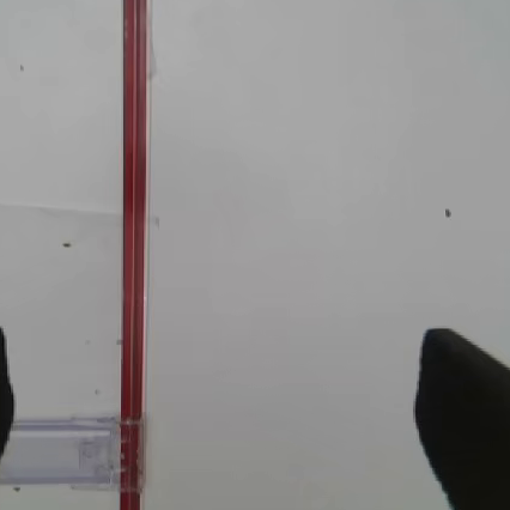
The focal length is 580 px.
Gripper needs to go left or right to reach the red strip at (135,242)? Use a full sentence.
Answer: Aligning the TCP with the red strip at (135,242) requires a shift to the left.
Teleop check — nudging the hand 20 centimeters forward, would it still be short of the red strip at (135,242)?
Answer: Nope
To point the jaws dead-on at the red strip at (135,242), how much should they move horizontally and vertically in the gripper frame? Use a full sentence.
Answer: The in-plane displacement from the gripper axis to the red strip at (135,242) amounts to 3.7 centimeters to the left and 4.3 centimeters down.
